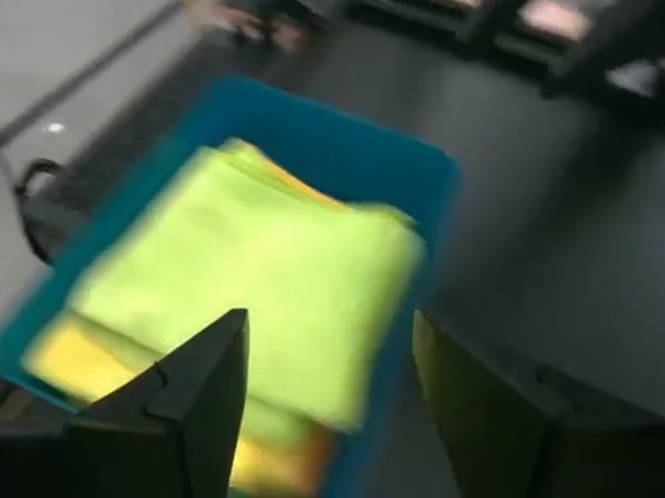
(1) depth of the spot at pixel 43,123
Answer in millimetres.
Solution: 1590
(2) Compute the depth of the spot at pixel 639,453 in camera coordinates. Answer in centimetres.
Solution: 4.9
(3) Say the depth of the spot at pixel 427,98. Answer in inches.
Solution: 18.2
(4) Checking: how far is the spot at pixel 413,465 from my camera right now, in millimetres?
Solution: 264
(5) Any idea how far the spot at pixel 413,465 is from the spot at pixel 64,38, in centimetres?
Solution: 227.3
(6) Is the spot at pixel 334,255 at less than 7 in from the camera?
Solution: no
